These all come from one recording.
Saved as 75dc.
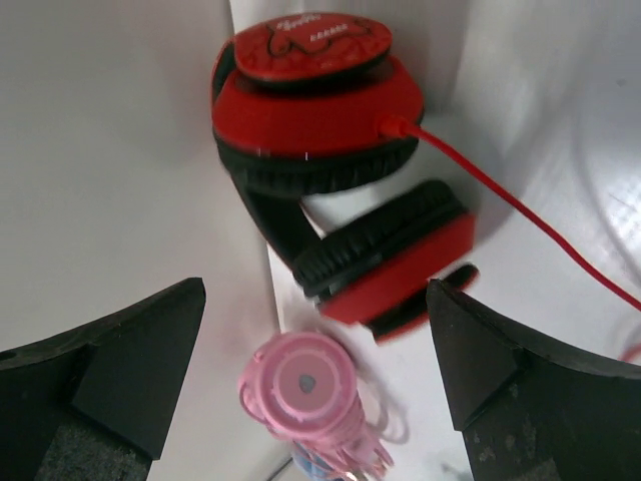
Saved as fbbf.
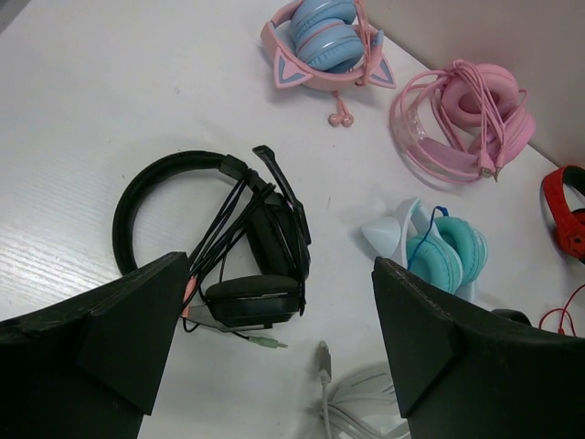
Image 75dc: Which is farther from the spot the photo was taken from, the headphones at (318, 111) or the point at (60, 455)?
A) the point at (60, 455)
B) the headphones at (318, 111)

B

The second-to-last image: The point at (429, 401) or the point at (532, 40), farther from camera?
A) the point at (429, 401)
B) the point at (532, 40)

A

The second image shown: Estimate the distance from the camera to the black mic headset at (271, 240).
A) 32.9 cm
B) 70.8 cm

A

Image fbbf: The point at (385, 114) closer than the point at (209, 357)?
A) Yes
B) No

B

